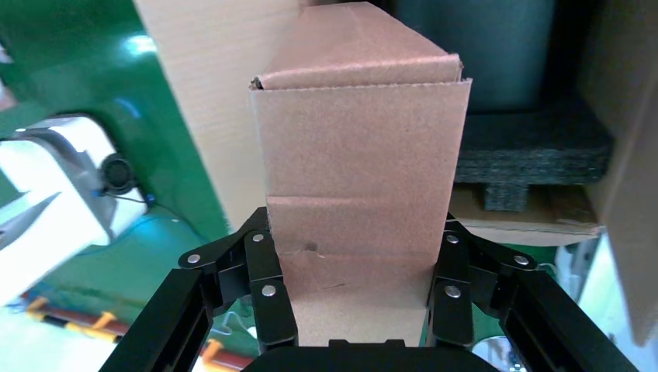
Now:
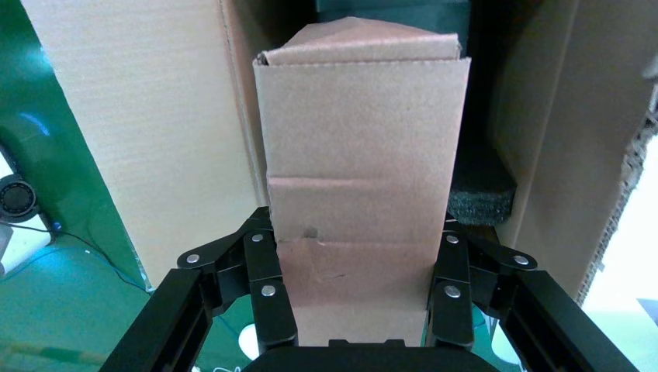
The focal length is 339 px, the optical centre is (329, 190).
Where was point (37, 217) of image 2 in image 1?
[135, 190]
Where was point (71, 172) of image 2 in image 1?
[159, 149]
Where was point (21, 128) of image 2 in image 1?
[118, 111]
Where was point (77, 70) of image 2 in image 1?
[174, 43]
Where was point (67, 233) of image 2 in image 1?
[158, 204]
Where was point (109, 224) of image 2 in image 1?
[191, 196]
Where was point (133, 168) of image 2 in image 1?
[221, 133]
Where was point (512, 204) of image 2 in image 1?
[608, 161]
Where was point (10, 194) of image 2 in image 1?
[114, 170]
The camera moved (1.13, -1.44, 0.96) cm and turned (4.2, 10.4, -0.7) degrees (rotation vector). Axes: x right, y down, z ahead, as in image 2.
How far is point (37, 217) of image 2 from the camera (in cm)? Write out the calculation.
Same point in image 1: (135, 190)
Lens distortion: small
Corrected for the turn = (135, 190) rotated by (-4.2, -10.4, 0.7) degrees = (42, 214)
Shift in x = 42 − 37 = 5 px, too small to triangulate
Depth ≈ 135.2 cm
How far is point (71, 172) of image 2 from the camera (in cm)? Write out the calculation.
Same point in image 1: (159, 149)
Lens distortion: small
Corrected for the turn = (159, 149) rotated by (-4.2, -10.4, 0.7) degrees = (75, 168)
Shift in x = 75 − 71 = 4 px, too small to triangulate
Depth ≈ 125.2 cm
